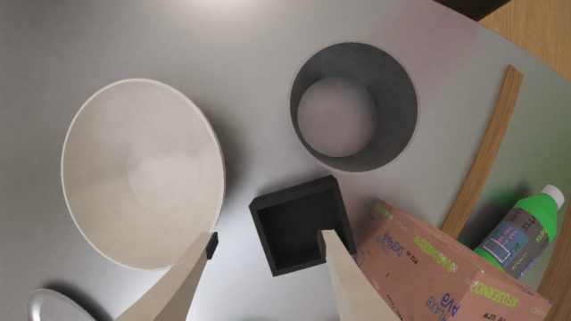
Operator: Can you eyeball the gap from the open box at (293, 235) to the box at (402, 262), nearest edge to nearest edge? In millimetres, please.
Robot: 5 mm
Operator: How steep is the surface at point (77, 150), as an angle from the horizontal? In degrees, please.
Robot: 74°
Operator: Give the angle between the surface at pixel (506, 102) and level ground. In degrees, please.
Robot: 0°
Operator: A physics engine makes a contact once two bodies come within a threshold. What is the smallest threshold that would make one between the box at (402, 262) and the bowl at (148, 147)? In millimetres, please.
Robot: 120 mm
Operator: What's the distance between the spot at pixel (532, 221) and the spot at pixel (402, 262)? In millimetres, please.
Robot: 175 mm
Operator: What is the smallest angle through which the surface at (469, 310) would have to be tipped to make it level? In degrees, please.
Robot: 0°
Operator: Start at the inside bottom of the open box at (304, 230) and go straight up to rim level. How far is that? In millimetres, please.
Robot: 31 mm
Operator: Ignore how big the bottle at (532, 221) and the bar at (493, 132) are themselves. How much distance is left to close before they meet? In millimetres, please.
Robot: 20 mm
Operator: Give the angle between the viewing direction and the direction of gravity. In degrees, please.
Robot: 4°
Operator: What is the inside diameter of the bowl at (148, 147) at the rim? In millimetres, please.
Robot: 153 mm
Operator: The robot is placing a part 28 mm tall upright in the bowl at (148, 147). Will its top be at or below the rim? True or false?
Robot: true
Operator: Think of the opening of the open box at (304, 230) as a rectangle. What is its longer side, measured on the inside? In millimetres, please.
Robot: 64 mm
